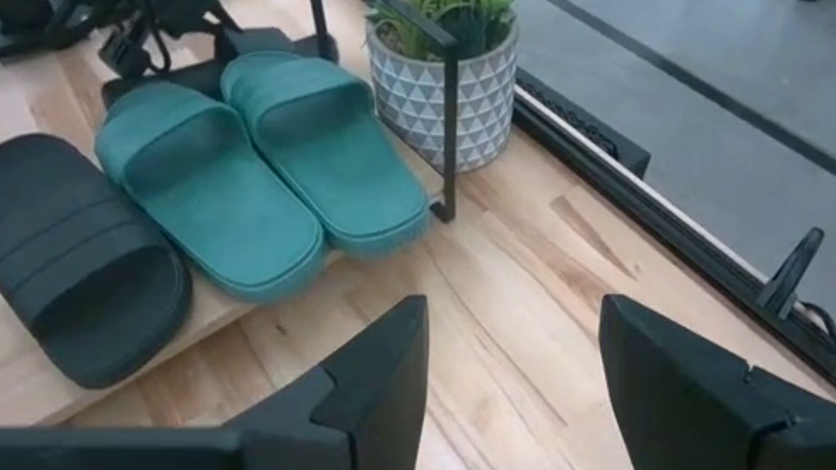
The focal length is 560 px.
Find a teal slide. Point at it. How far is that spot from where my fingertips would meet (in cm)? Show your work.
Where the fingertips would meet: at (516, 313), depth ≈ 10.9 cm
Teal slide: at (178, 156), depth ≈ 41.5 cm
Forward = object depth - fingertip depth = 41.5 - 10.9 = 30.6 cm
Right of the fingertips ≈ -22.4 cm
Down from the fingertips ≈ -6.5 cm
Total distance = √(forward² + right² + down²) = √(30.6² + (-22.4)² + (-6.5)²) = 38.5 cm
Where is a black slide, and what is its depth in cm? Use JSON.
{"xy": [82, 267], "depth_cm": 34.2}
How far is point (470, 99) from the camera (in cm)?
46.7
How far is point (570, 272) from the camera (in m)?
0.46
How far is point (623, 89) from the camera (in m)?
2.04
